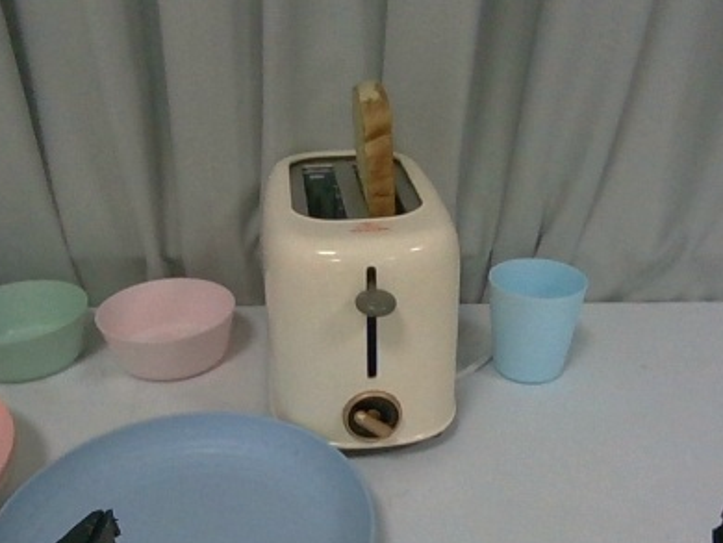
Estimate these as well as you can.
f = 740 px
Operator: If I'm the end effector, what's the offset to the blue plate located at 245,517 from my fingertips? In metres, please. Count right and down and forward as positive.
Robot: (-0.06, +0.26, +0.28)
